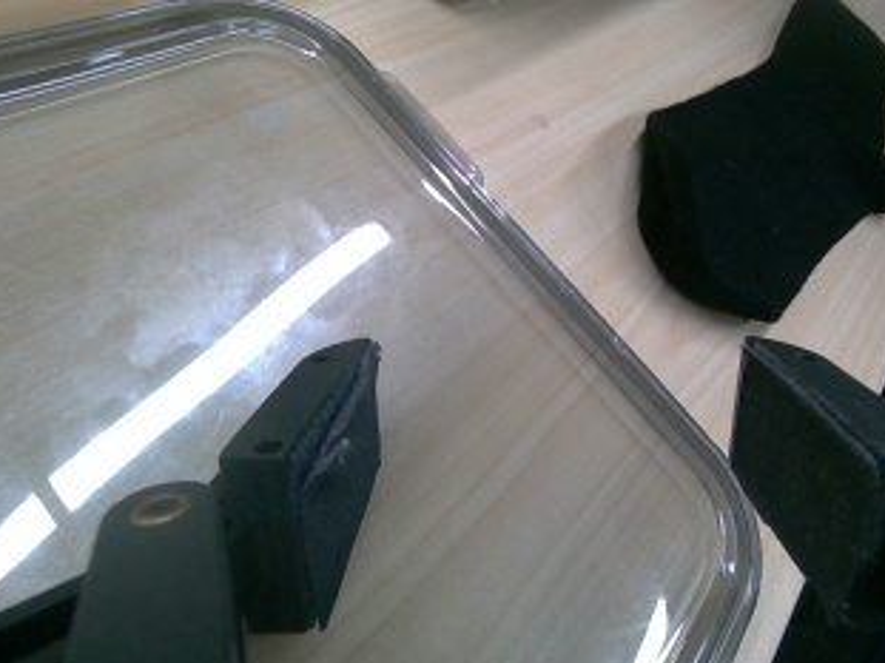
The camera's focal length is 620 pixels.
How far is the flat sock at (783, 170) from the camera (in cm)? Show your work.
Actual span ≈ 8.0 cm
Edges: (709, 91), (843, 234)
Span in pixels = √((843 - 709)² + (234 - 91)²) = 196 px
Depth = focal length · actual span / span in pixels = 620 · 8.0 / 196 = 25.3 cm
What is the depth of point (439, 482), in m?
0.135
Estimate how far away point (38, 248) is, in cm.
11.7
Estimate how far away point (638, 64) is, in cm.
23.9
